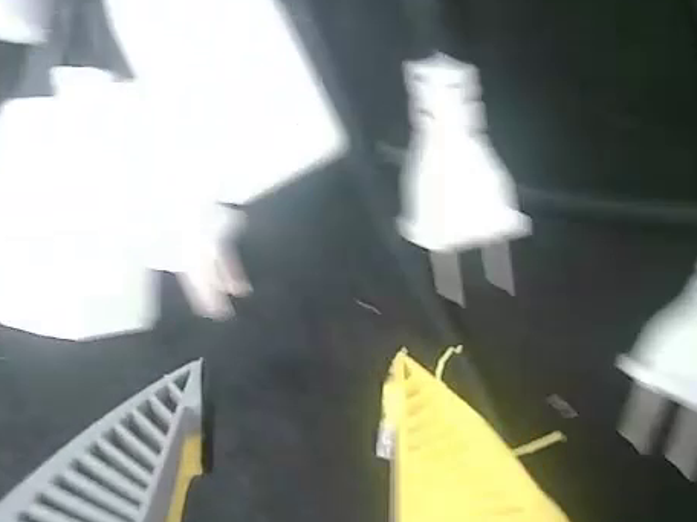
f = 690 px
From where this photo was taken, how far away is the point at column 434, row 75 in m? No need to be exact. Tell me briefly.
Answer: It's about 0.17 m away.
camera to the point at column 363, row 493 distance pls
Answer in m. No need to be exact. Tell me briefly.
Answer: Roughly 0.18 m.
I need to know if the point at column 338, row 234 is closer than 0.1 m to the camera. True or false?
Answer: False
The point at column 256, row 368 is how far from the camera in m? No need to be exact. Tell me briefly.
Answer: It's about 0.17 m away.
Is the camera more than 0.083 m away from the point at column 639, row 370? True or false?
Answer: True
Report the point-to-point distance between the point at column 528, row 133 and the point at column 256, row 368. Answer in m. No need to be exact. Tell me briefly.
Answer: Estimated: 0.09 m.
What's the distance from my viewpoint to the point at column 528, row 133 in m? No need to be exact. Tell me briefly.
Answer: 0.17 m.
